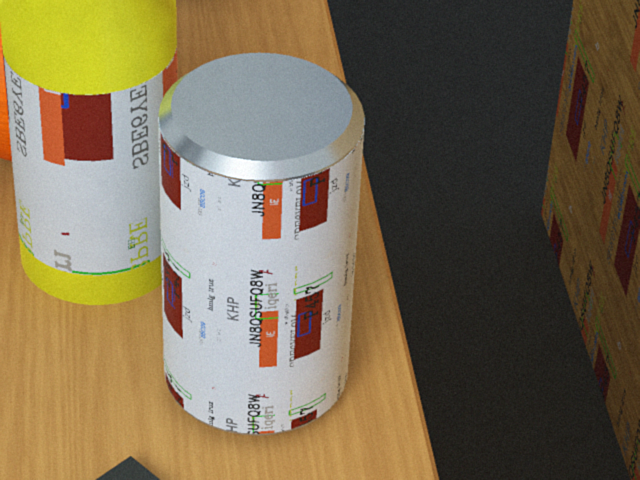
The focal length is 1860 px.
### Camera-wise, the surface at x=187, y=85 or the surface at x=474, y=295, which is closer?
The surface at x=187, y=85.

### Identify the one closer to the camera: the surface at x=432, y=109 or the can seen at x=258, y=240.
The can seen at x=258, y=240.

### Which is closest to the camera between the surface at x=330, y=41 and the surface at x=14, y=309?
The surface at x=14, y=309.

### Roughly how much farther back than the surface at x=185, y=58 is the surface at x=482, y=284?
96.7 centimetres.

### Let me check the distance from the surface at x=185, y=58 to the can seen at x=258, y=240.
25.1 centimetres.

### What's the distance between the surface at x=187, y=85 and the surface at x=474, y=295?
119.6 centimetres.

